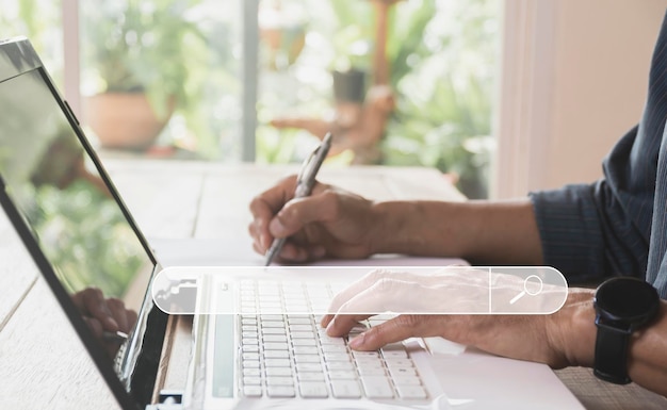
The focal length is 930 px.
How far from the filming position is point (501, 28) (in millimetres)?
3049

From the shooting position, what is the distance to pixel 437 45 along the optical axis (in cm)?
334

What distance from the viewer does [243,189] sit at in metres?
1.69

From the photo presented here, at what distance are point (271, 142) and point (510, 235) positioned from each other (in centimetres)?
226

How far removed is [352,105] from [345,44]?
8.9 inches

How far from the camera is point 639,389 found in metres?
0.79

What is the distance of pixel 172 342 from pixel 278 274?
0.77 ft

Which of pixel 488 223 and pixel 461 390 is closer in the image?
pixel 461 390

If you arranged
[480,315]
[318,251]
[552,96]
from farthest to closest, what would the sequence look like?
[552,96]
[318,251]
[480,315]

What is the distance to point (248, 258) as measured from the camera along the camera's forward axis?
1.14 metres

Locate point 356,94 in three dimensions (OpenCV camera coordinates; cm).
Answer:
(8, -41, 342)

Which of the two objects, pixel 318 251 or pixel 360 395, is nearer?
pixel 360 395

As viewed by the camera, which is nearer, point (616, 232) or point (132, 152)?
point (616, 232)

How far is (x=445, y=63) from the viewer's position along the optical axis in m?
3.35

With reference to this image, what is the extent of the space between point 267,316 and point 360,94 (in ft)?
8.65

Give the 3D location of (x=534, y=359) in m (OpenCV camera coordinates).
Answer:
(0.17, 0.13, 0.77)

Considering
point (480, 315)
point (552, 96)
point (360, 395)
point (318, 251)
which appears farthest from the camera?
point (552, 96)

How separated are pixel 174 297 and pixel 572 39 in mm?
2282

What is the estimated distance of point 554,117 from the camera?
2.98m

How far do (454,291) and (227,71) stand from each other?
255 centimetres

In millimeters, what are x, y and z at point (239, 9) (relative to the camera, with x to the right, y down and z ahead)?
(-326, -677, 3217)

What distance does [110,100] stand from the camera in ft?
11.0

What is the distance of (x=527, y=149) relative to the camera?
9.91 feet
